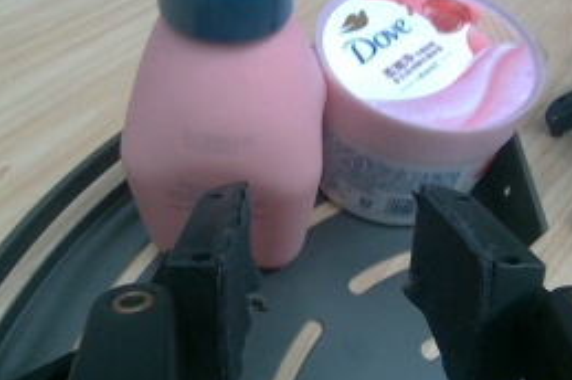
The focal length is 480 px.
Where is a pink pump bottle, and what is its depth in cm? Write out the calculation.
Pixel: (221, 124)
Edges: (131, 96), (323, 107)
Size in pixels = sqrt((323 - 131)**2 + (107 - 96)**2) = 192 px
True size ~ 6.2 cm
Distance from the camera = focal length * true size / size in pixels = 480 * 6.2 / 192 = 15.5 cm
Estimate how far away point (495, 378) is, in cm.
7.9
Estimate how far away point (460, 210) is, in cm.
9.2
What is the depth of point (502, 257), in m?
0.076
